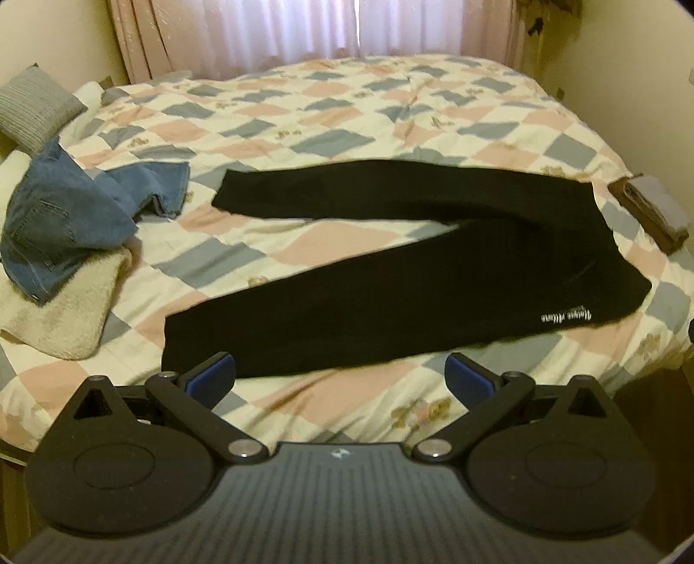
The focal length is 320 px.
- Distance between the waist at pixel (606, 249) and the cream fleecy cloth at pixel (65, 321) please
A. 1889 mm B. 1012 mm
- B
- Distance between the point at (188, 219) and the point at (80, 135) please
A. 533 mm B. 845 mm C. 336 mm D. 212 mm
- B
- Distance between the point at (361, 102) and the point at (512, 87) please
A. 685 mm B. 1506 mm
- A
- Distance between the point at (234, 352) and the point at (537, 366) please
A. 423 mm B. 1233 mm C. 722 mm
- A
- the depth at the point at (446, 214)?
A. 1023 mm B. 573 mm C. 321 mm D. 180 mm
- B
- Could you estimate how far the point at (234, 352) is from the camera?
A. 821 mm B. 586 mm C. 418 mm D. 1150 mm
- C
